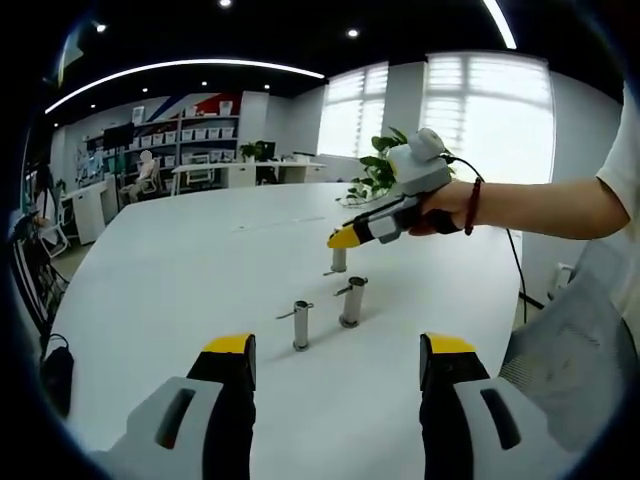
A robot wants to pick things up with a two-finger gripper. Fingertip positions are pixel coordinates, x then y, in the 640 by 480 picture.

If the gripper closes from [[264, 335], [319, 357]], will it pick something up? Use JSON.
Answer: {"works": false, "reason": "misses"}

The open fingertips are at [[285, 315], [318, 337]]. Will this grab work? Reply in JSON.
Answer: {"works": true}

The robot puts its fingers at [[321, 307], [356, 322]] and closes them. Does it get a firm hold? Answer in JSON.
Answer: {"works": false, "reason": "misses"}

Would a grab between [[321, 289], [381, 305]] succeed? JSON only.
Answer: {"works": true}

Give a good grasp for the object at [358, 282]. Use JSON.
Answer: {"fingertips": [[335, 305], [368, 296]]}

